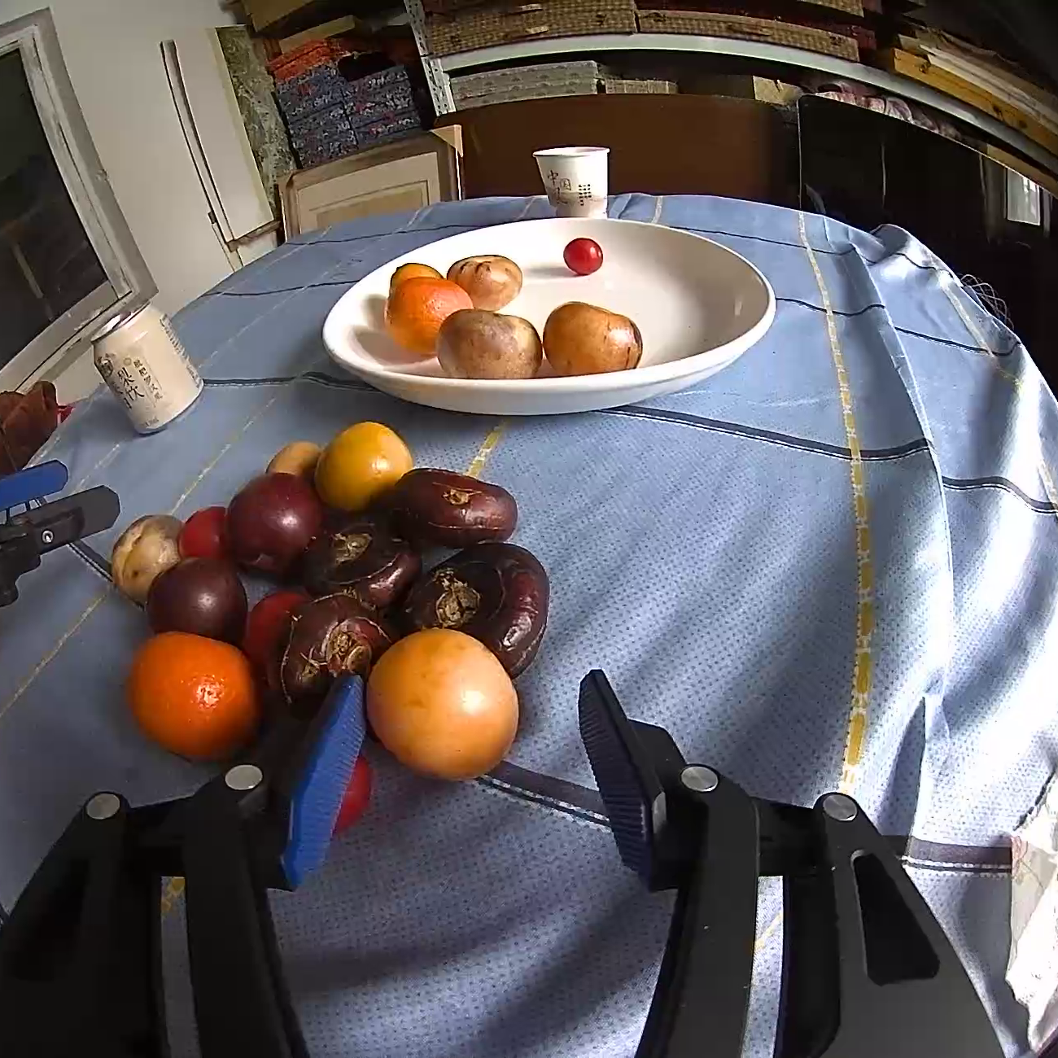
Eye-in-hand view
What's the straight distance from the orange at (193, 696) over to the red tomato at (202, 538)? Answer in a sentence. Answer: The distance of the orange at (193, 696) from the red tomato at (202, 538) is about 81mm.
Hey, how wide's the speckled yellow fruit at (369, 456)? Answer in a sentence. Answer: The width across the speckled yellow fruit at (369, 456) works out to 36mm.
the red tomato at (202, 538) vs the orange at (193, 696), which is further away
Answer in a sentence. Answer: Out of the red tomato at (202, 538) and the orange at (193, 696), the one further from the camera is the red tomato.
